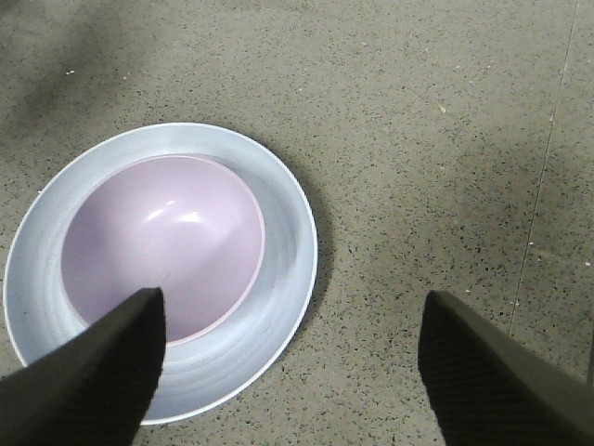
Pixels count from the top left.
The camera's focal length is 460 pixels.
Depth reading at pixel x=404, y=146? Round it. 40 cm
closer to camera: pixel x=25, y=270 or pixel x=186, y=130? pixel x=25, y=270
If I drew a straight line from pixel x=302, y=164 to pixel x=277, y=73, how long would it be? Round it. 11 cm
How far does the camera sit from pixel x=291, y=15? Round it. 48 cm
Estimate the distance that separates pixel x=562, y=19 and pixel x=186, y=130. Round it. 39 cm
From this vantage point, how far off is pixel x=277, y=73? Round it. 44 cm
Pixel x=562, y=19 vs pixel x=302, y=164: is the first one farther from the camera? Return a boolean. true
